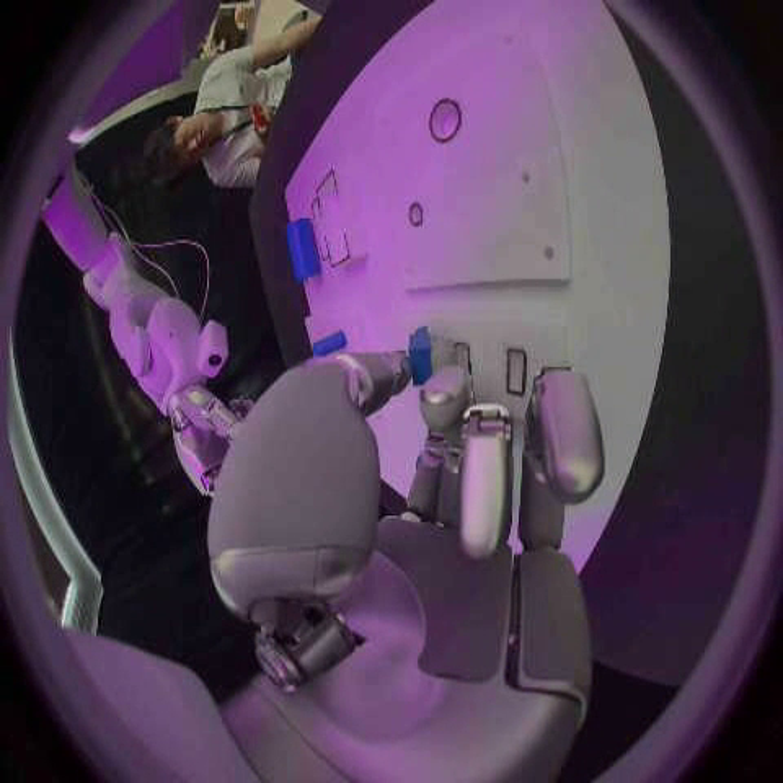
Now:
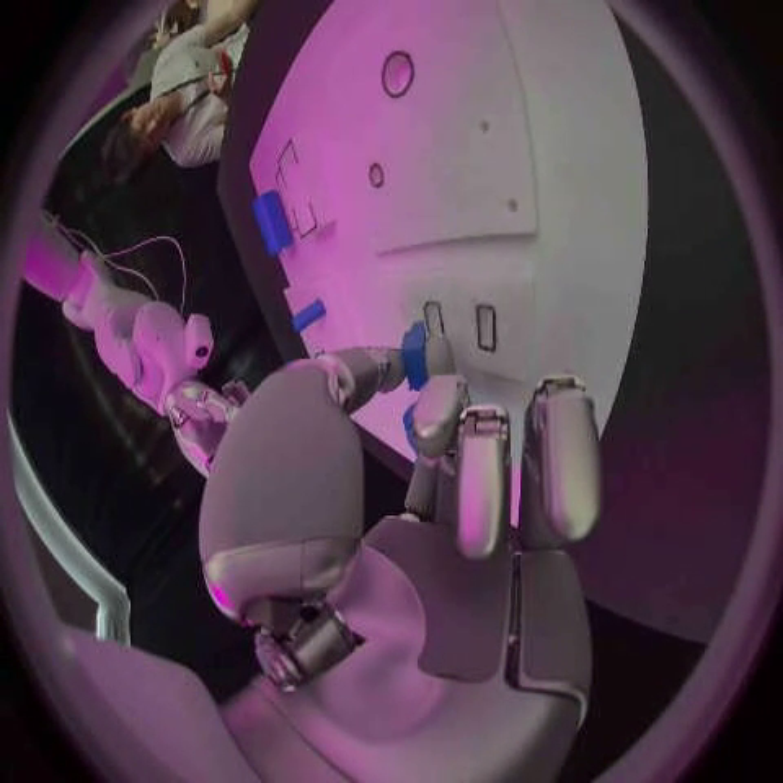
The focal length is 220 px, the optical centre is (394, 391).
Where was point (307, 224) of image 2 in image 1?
[339, 254]
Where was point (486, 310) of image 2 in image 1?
[517, 354]
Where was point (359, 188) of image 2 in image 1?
[397, 225]
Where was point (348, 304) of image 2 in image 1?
[371, 339]
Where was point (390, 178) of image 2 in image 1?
[429, 218]
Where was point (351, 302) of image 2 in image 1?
[375, 338]
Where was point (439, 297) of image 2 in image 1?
[469, 338]
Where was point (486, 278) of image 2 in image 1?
[519, 322]
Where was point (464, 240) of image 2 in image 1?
[498, 284]
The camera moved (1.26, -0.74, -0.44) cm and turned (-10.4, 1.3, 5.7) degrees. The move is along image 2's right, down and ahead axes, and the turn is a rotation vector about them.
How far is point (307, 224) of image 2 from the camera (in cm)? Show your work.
Same point in image 1: (339, 254)
Lens distortion: too large to triangulate
Depth ~ 16.2 cm
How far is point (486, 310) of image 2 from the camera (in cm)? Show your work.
Same point in image 1: (517, 354)
Lens distortion: too large to triangulate
Depth ~ 11.4 cm
